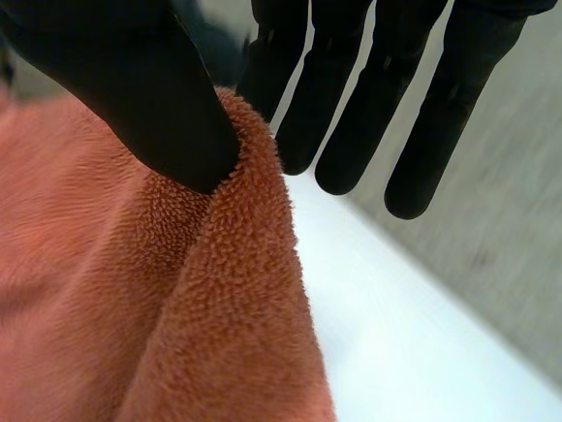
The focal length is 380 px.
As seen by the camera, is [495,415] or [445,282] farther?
[445,282]

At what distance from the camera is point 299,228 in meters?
0.51

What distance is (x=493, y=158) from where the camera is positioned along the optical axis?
51.9cm

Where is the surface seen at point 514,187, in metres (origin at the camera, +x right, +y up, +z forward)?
(0.317, 0.032, 0.509)

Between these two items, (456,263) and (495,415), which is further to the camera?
(456,263)

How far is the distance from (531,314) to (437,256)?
0.14 meters

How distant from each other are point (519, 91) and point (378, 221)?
274 millimetres

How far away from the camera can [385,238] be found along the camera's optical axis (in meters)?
0.63

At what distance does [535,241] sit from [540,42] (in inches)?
10.05

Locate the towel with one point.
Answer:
(175, 336)

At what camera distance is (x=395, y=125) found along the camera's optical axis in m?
0.59

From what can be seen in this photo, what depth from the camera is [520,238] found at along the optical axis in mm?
514

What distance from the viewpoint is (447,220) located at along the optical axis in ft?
1.87

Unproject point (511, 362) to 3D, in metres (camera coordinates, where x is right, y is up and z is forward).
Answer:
(0.307, -0.201, 0.502)

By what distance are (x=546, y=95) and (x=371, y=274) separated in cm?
31.6

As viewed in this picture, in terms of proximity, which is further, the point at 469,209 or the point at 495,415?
the point at 469,209

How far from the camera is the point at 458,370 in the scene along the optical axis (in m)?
0.44

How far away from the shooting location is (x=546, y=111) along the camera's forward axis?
0.47 m
